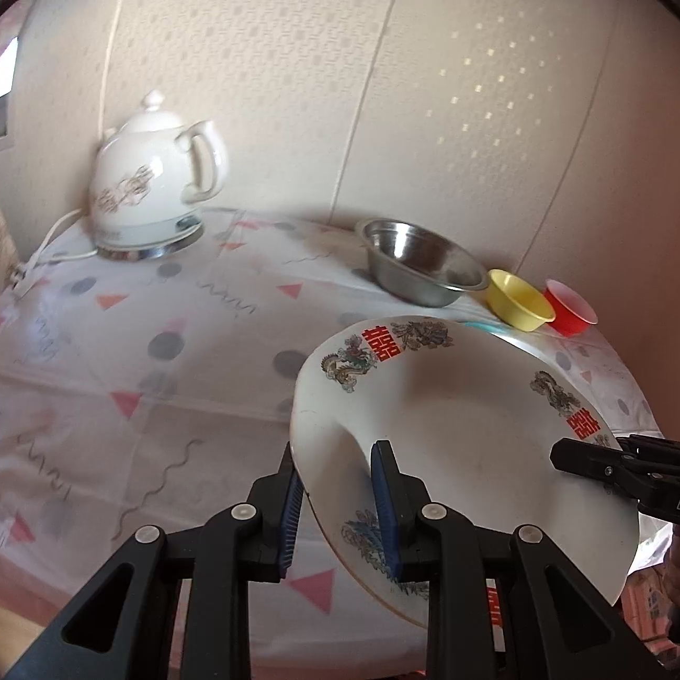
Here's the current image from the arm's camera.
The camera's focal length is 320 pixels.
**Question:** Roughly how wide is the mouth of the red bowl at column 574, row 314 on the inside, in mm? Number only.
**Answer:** 102

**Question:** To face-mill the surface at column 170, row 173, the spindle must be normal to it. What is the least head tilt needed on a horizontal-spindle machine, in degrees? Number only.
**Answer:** 13

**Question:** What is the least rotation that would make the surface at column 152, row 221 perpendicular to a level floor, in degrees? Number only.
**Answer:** 2

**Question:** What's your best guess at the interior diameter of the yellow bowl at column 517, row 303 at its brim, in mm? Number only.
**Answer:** 104

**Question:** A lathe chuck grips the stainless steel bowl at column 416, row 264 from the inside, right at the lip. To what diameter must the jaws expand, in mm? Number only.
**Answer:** 156

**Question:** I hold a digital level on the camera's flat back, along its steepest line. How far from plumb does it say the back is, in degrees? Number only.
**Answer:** 40

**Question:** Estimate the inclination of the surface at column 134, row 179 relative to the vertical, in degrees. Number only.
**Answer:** 14

